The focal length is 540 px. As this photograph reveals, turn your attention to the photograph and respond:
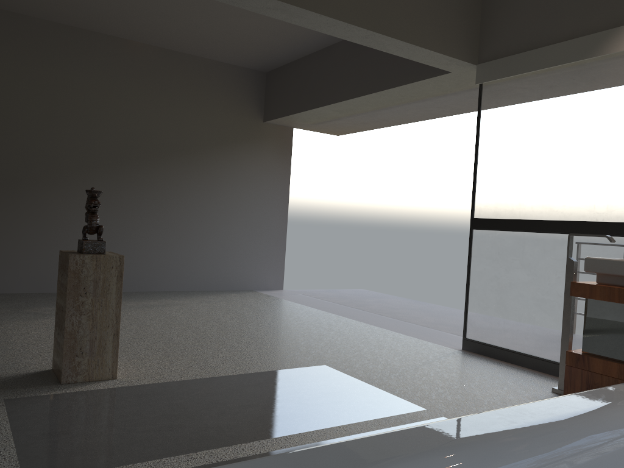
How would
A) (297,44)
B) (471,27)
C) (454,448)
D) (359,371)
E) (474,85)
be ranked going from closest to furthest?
(454,448) → (359,371) → (471,27) → (474,85) → (297,44)

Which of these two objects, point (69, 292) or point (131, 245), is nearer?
point (69, 292)

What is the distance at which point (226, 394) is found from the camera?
9.51 feet

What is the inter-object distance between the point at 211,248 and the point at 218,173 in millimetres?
988

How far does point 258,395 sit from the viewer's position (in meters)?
2.91

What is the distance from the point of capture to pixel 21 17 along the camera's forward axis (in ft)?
19.0

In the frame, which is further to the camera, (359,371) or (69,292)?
(359,371)

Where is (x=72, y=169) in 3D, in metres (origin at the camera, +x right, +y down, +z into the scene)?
(-2.71, -0.67, 6.12)

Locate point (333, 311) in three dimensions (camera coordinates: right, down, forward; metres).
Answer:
(0.24, 0.92, 6.00)

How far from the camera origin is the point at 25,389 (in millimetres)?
2780

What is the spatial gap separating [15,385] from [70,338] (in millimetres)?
350

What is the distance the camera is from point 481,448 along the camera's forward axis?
1108 mm

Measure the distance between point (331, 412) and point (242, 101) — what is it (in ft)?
17.5

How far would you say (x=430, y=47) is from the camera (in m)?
4.08

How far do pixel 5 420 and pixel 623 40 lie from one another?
400cm

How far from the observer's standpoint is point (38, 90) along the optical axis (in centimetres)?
590

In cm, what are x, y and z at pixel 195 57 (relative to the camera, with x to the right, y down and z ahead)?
(-148, -217, 686)

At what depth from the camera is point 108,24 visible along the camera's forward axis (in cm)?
594

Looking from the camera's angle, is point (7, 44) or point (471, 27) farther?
point (7, 44)

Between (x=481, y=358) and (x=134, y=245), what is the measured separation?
4265mm

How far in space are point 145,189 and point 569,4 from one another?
4874mm

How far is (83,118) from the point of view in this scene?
6.16m

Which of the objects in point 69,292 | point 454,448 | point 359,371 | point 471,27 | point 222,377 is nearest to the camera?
point 454,448
